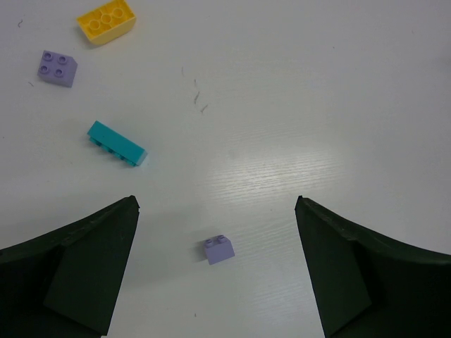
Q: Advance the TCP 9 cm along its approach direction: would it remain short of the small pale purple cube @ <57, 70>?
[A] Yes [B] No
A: [A] Yes
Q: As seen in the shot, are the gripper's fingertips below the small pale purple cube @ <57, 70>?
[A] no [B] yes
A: [B] yes
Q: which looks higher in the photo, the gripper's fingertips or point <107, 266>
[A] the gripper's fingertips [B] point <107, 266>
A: [A] the gripper's fingertips
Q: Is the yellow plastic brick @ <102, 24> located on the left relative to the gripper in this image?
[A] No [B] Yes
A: [B] Yes
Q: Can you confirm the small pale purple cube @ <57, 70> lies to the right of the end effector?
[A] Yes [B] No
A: [B] No
